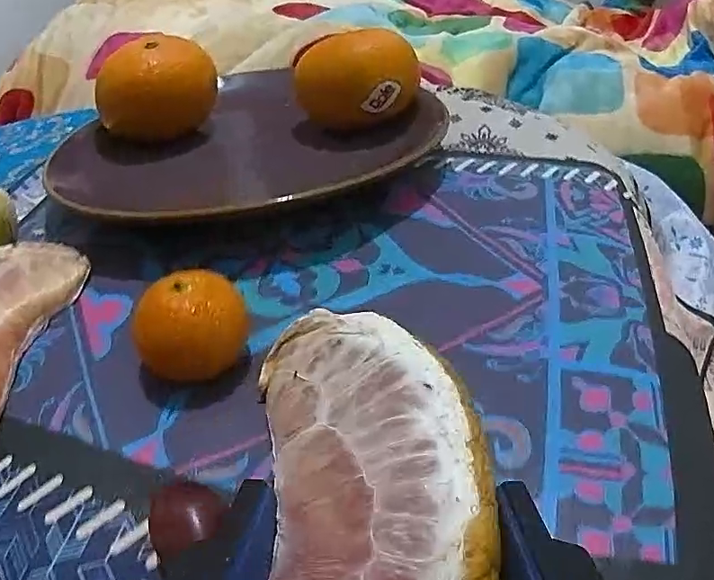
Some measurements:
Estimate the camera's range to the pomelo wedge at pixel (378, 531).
9.8 cm
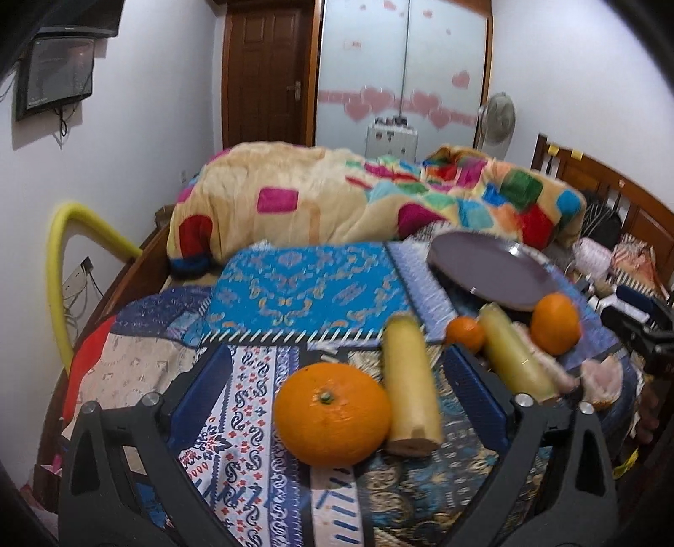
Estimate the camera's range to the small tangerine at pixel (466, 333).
19.1 cm
